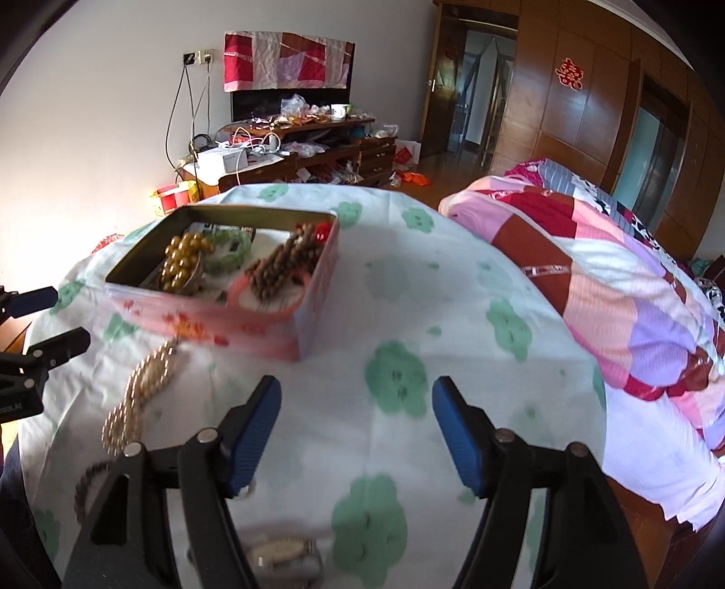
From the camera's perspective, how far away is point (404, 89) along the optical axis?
6.625ft

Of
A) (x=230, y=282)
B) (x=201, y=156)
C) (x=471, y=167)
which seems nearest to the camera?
(x=230, y=282)

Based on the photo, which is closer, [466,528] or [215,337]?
[466,528]

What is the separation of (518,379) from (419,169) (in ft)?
9.103

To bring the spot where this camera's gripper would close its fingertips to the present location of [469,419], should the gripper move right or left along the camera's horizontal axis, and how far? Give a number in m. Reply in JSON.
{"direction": "right", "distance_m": 0.037}

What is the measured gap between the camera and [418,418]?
16.7 cm

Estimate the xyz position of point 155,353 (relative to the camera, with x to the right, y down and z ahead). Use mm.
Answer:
(-155, 35, 175)

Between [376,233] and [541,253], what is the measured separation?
1.121 ft

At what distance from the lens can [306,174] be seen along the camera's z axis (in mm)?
1414

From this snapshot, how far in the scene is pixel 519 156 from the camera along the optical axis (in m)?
2.153

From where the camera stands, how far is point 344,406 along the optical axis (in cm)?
17.2

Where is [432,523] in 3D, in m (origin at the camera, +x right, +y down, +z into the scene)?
(0.045, 0.123, 0.119)

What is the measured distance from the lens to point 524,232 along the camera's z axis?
17.72 inches

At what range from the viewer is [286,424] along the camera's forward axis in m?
0.160

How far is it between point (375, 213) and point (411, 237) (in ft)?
0.216

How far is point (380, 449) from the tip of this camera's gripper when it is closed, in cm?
5.6

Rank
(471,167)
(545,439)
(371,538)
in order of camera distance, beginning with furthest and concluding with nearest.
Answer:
(471,167) > (545,439) > (371,538)

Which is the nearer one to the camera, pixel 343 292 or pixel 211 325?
pixel 211 325

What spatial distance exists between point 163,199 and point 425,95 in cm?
277.9

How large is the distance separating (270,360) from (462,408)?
0.144 metres

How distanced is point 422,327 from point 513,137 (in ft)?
9.823

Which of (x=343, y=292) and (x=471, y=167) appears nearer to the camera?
(x=343, y=292)

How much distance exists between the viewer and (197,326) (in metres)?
0.181

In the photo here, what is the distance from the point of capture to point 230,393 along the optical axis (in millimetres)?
171

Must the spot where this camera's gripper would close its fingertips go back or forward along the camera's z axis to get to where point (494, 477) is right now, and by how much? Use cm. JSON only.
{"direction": "back", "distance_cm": 7.0}

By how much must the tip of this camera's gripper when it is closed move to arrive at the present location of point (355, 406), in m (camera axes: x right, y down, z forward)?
(0.000, 0.027, 0.044)

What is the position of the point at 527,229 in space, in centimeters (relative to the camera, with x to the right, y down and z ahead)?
(34.3, -15.6, 45.5)
